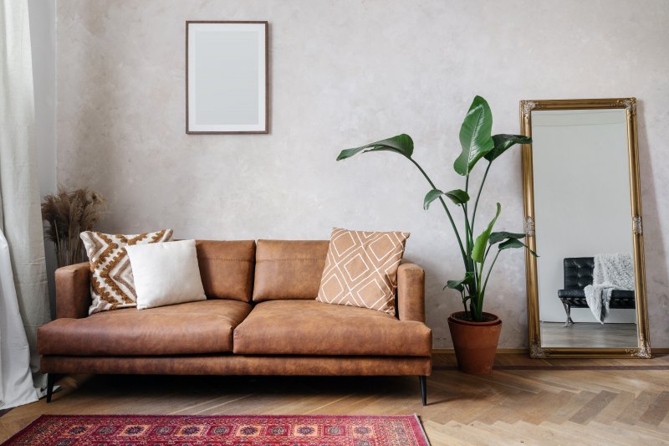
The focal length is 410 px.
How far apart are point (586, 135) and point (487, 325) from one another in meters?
1.57

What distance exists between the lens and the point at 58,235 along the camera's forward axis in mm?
2664

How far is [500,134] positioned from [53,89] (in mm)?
3156

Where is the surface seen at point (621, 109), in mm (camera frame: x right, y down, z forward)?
(2046, -810, 2918)

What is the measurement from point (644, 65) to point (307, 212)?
2651mm

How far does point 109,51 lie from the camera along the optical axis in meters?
2.96

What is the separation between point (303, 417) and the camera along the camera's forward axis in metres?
1.92

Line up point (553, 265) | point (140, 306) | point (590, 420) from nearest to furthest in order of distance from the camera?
point (590, 420) < point (140, 306) < point (553, 265)

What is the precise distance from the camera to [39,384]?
224 cm

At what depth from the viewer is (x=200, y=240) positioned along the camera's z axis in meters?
2.73

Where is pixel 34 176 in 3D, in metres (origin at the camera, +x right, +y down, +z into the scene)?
(-1.75, -0.27, 2.39)

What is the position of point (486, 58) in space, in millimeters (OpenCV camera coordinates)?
(1098, -1186, 2963)

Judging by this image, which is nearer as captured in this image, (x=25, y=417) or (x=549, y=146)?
(x=25, y=417)

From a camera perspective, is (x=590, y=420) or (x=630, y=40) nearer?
(x=590, y=420)

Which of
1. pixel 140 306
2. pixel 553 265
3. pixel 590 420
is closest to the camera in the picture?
pixel 590 420

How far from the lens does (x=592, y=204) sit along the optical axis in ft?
9.45

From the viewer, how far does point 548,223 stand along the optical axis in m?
2.89

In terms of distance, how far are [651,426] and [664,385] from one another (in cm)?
63

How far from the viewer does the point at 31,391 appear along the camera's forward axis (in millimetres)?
2133

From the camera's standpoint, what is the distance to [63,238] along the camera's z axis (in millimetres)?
2662

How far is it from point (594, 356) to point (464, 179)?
148cm

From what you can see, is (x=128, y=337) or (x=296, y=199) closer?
(x=128, y=337)

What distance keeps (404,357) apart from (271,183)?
61.9 inches
